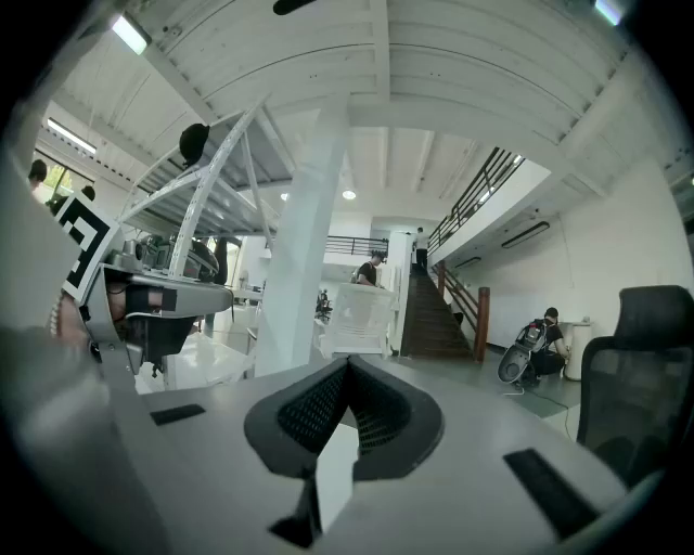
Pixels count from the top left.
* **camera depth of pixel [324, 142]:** 3 feet.
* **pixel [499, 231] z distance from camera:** 8 feet.
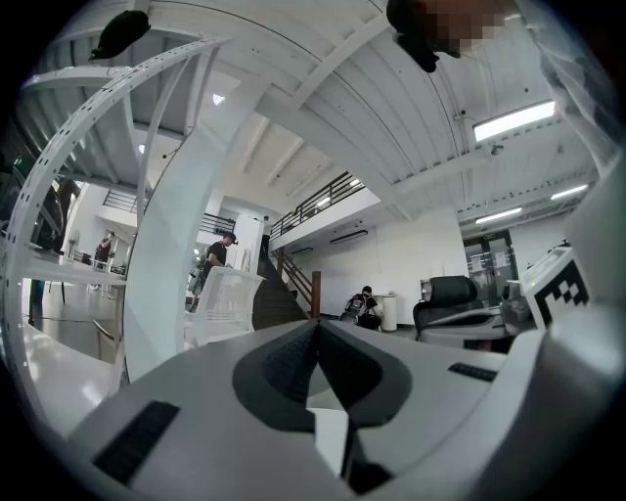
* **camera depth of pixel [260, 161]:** 18 feet.
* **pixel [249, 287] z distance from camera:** 3 feet.
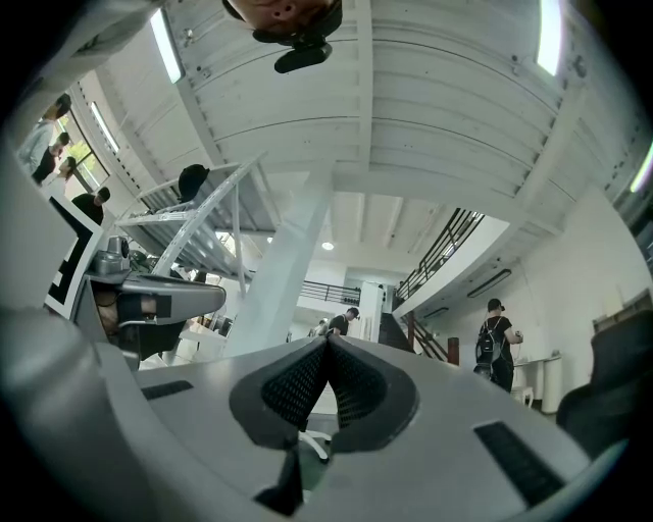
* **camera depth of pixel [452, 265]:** 8 feet.
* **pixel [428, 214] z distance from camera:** 17 feet.
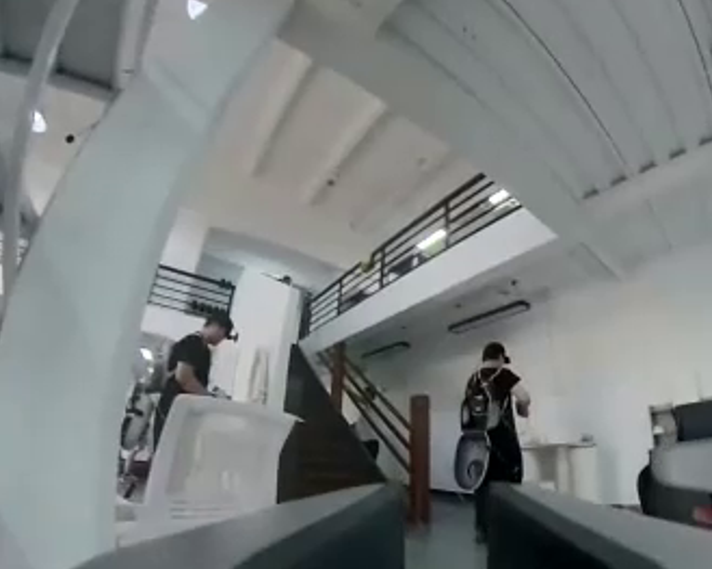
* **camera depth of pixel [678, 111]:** 4 feet.
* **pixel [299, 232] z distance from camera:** 24 feet.
